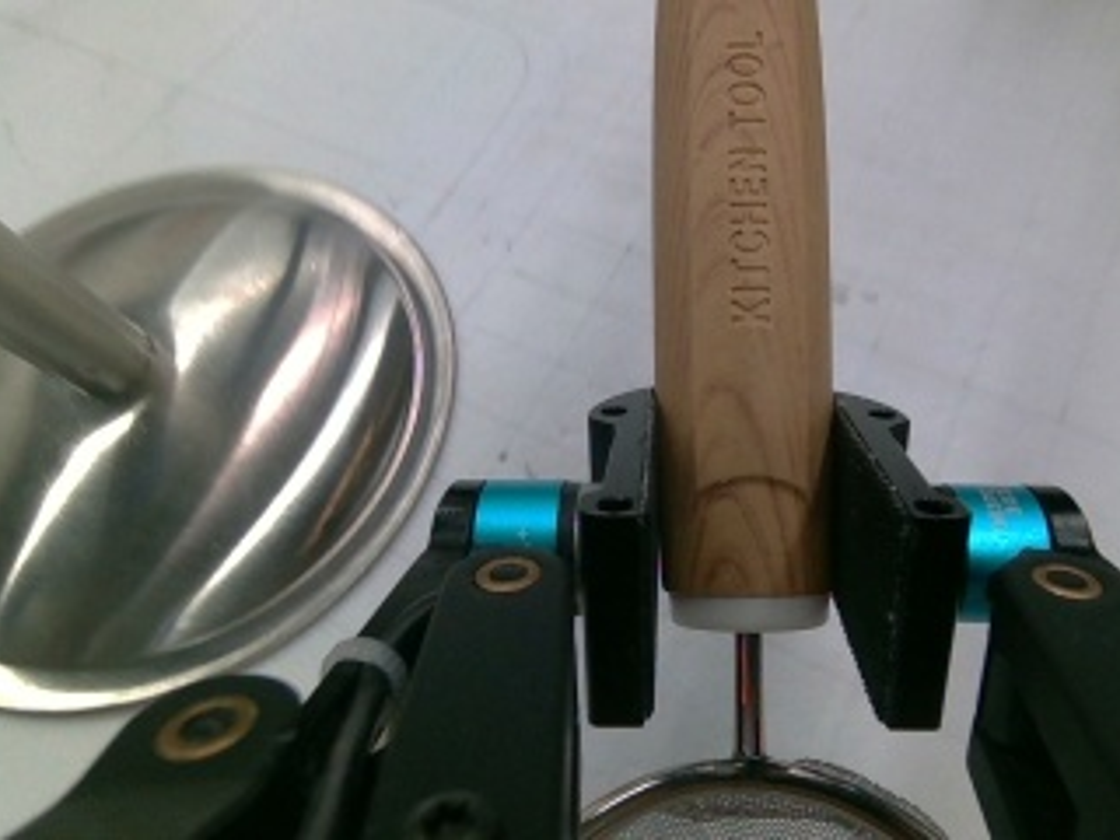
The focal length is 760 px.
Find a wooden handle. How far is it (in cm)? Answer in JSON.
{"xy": [743, 316], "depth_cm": 9.9}
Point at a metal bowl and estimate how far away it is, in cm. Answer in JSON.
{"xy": [155, 523], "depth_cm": 16.8}
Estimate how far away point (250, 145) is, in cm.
22.8
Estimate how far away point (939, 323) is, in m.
0.20
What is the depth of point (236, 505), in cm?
17.2
